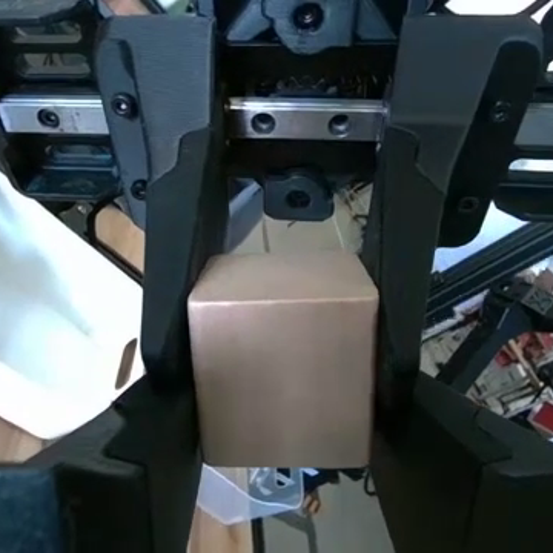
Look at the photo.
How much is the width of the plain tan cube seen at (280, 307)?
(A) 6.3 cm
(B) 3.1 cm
B

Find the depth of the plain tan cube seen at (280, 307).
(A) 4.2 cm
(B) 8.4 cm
B

